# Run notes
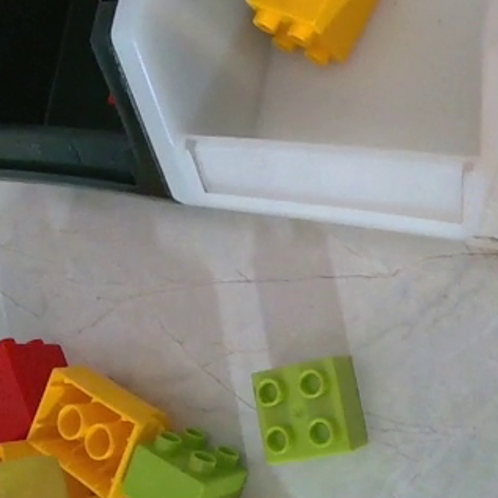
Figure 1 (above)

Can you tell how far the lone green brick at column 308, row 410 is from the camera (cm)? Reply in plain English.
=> Seen from the camera, the lone green brick at column 308, row 410 lies at a depth of 20.7 cm.
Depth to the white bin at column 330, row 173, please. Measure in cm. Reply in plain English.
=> Looking through the camera, the white bin at column 330, row 173 is about 19.1 cm away.
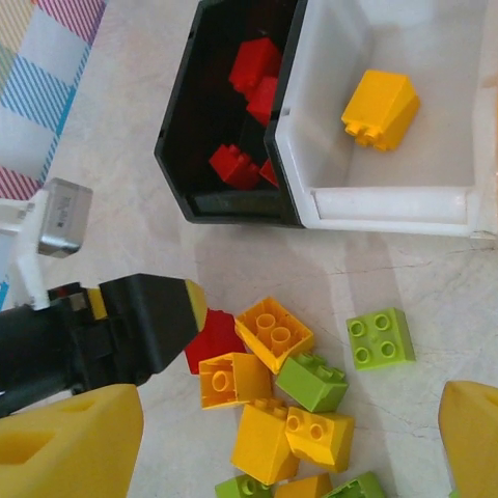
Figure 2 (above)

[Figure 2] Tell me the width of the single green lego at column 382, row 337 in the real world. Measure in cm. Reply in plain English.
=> A grasp on the single green lego at column 382, row 337 requires a jaw opening of about 3.5 cm.
